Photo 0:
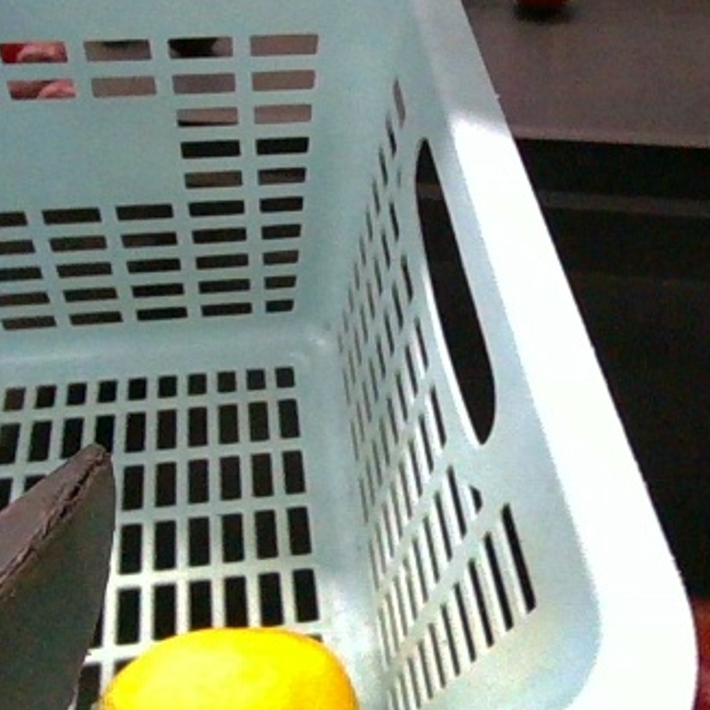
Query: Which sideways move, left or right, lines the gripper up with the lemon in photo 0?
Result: left
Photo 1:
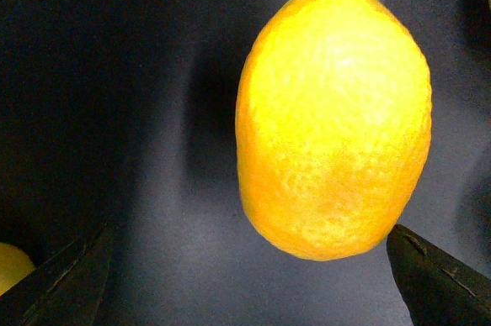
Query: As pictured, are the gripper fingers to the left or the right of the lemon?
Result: left
